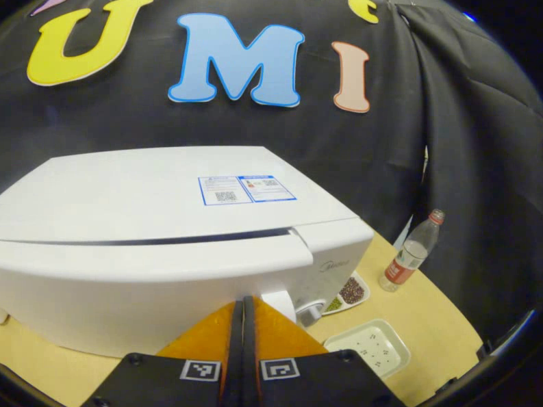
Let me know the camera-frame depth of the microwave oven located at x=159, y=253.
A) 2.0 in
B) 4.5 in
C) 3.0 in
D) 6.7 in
B
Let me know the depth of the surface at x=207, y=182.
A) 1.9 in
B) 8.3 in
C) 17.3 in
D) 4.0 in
B
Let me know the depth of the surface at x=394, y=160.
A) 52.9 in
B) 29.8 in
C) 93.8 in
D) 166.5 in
B
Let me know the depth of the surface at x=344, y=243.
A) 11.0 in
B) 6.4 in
B
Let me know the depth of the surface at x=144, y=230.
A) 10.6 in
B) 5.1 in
B
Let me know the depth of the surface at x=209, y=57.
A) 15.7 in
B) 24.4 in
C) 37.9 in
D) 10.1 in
A
